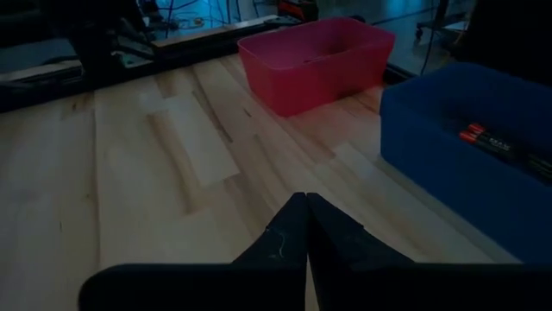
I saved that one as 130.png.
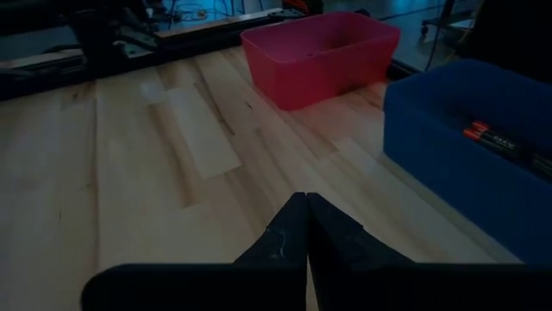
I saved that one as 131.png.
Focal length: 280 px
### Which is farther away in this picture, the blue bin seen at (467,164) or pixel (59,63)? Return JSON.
{"estimate": "pixel (59,63)"}

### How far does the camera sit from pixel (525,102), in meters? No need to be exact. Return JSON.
{"estimate_m": 0.26}

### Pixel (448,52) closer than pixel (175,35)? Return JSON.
{"estimate": false}

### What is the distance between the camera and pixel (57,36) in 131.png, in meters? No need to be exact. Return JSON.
{"estimate_m": 0.66}

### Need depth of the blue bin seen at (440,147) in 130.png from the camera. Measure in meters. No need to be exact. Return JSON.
{"estimate_m": 0.21}

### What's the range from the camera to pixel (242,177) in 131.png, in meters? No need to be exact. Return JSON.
{"estimate_m": 0.27}

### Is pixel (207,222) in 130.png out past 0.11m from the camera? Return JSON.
{"estimate": true}

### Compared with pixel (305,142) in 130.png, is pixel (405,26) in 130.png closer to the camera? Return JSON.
{"estimate": false}

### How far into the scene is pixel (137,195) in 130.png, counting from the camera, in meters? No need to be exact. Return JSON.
{"estimate_m": 0.27}

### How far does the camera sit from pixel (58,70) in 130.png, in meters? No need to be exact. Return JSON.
{"estimate_m": 0.47}

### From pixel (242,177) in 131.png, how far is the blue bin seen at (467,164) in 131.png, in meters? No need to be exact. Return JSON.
{"estimate_m": 0.18}

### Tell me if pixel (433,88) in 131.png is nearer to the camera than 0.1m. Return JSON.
{"estimate": false}

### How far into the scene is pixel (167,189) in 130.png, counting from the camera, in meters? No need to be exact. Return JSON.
{"estimate_m": 0.27}

